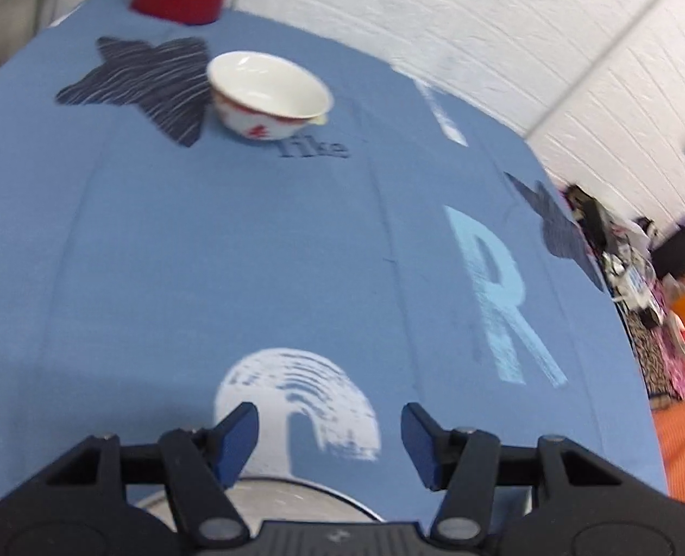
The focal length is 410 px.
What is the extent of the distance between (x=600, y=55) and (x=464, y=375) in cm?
77.1

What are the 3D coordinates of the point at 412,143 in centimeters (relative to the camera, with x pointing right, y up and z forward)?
(8.7, 17.2, 48.8)

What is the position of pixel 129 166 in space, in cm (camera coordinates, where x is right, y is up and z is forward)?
(-15.9, 8.6, 26.7)

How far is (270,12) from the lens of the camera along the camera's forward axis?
1.812 feet

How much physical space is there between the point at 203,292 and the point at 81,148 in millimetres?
162

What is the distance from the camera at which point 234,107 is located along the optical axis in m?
0.294

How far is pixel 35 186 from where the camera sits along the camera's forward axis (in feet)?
0.718

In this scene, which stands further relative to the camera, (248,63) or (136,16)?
(136,16)

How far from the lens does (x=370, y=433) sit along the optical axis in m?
0.239

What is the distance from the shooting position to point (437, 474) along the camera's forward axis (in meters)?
0.095

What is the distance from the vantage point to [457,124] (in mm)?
618

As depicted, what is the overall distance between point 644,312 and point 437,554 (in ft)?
3.571

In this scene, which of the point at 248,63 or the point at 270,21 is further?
the point at 270,21

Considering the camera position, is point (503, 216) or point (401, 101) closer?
point (503, 216)

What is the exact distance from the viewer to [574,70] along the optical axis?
26.11 inches

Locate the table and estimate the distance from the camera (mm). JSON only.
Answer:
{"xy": [167, 278], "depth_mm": 234}

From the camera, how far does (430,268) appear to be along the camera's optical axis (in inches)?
14.15

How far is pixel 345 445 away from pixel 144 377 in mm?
123
